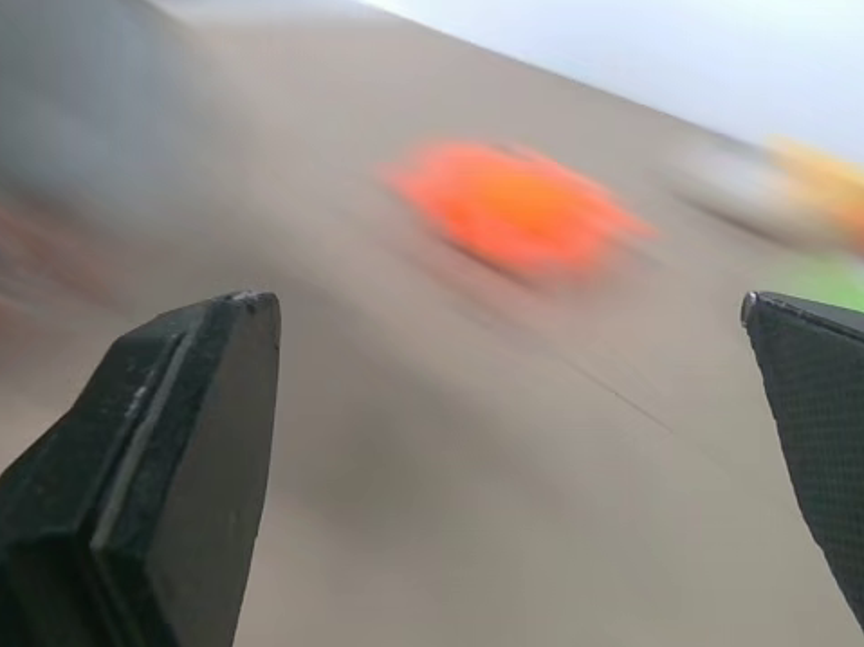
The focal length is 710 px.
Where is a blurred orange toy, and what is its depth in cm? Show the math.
Location: (516, 209)
Endpoints: (488, 264), (541, 157)
Span in the image = √((541 - 488)² + (264 - 157)²) = 119 px
Physical span ≈ 6.2 cm
Distance from the camera = focal length × physical span / span in the image = 710 × 6.2 / 119 = 37.0 cm
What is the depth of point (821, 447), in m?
0.082
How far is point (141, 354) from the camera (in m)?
0.071
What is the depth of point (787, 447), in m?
0.091
